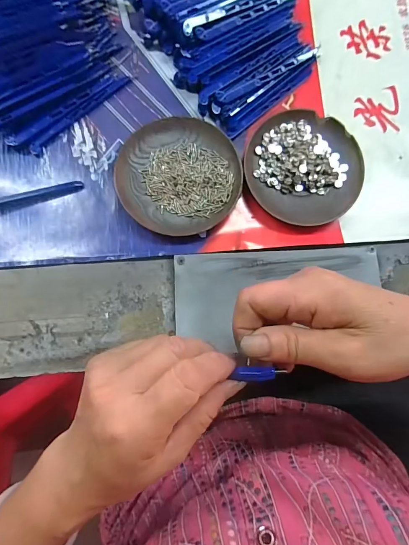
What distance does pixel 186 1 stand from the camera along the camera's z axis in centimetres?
30.2

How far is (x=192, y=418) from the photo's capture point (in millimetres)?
183

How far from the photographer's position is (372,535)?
0.205 metres

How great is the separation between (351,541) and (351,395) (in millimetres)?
292

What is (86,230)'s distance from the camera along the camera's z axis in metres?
0.302

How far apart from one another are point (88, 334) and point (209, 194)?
6.81 inches

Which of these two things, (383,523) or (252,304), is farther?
(383,523)

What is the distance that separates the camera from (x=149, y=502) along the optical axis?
1.133ft

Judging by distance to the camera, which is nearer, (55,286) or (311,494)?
(311,494)

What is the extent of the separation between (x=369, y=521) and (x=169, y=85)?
1.334 feet

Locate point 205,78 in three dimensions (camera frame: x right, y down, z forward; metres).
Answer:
(0.001, -0.189, 0.308)

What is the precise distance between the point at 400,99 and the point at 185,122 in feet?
0.761

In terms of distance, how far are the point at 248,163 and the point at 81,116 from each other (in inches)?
6.84

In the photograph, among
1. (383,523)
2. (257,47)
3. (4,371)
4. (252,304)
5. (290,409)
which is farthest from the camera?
(290,409)

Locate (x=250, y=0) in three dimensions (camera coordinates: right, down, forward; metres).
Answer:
(0.046, -0.270, 0.313)

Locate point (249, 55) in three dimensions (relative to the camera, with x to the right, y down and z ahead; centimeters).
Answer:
(4.5, -21.5, 31.2)

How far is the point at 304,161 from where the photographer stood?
302 mm

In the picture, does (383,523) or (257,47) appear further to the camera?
(257,47)

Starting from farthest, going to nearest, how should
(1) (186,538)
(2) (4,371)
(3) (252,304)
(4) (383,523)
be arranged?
(2) (4,371)
(1) (186,538)
(4) (383,523)
(3) (252,304)

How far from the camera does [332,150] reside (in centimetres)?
31.6

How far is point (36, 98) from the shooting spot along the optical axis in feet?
0.994

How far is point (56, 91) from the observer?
307mm

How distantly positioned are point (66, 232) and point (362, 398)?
0.459 metres
